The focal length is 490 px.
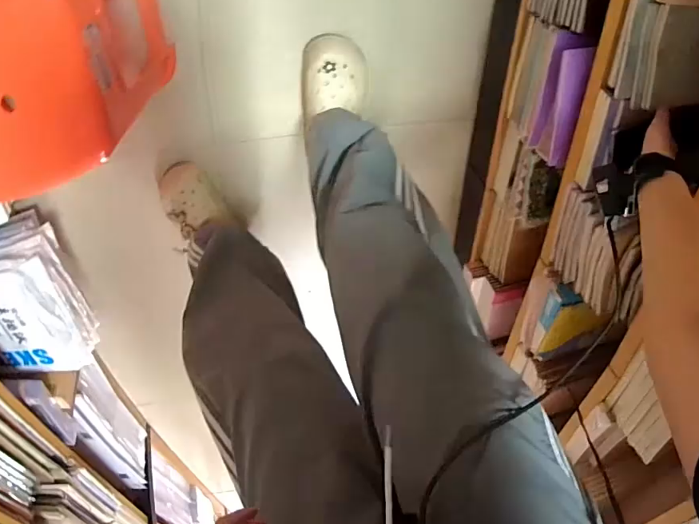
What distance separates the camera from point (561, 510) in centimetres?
37.2

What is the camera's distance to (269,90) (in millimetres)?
771

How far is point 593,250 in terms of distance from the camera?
60.1 cm

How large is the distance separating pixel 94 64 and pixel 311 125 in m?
0.382

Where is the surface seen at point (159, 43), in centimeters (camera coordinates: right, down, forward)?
(-29.0, -29.3, 61.5)

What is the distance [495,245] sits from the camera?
0.902 meters

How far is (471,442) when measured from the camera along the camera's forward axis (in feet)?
1.351

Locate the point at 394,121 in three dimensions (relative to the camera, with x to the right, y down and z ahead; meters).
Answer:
(0.076, -0.251, 0.853)

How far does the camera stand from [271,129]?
32.21 inches

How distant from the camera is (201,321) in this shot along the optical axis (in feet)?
2.296

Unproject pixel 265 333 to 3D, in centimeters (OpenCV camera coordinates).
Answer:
(-12.0, 10.0, 68.2)

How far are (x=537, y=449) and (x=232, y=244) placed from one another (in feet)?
1.848

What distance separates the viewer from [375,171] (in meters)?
0.679

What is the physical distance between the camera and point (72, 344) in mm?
810
